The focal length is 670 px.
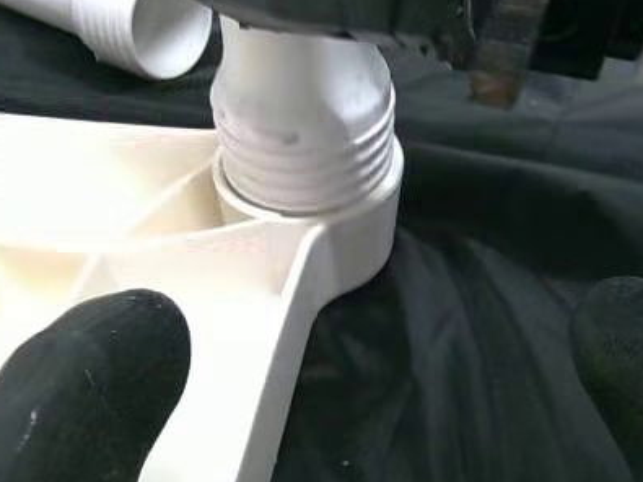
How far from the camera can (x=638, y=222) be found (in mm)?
203

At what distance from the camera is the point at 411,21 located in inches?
4.41

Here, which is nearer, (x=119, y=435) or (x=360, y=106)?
(x=119, y=435)

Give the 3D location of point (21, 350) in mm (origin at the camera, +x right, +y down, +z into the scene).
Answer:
(-34, 13, 75)

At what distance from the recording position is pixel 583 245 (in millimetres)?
196

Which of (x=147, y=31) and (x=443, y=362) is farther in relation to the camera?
(x=147, y=31)

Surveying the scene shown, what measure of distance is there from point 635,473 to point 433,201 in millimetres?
139

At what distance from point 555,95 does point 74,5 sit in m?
0.193

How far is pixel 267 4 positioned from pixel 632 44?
2.78 inches

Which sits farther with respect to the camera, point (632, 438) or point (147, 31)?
point (147, 31)

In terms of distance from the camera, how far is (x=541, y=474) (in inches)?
5.78

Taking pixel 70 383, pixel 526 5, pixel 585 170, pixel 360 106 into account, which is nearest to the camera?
pixel 70 383

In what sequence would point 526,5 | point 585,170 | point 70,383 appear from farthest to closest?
point 585,170 → point 526,5 → point 70,383

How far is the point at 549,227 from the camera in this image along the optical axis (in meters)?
0.202

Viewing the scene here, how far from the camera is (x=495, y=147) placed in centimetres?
23.2

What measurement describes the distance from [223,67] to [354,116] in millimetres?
36

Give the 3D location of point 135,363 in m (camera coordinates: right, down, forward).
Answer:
(-0.023, 0.015, 0.081)

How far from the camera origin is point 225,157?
18.3cm

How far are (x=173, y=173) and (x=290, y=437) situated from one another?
0.095 metres

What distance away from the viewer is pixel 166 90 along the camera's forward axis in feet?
0.868

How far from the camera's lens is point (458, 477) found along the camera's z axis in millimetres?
146

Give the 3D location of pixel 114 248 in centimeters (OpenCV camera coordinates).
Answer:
(-5.5, 0.2, 17.5)

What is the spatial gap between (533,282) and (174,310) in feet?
0.400
